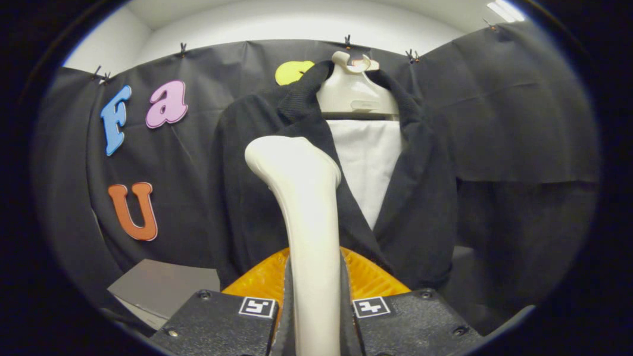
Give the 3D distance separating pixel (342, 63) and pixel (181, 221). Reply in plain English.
It comes to 735 millimetres.
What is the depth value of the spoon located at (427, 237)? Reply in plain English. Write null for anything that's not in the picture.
null
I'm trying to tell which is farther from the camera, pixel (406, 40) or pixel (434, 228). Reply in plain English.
Pixel (406, 40) sits farther back.
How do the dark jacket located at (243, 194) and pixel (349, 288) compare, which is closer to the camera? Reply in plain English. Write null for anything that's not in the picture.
Closer: pixel (349, 288)
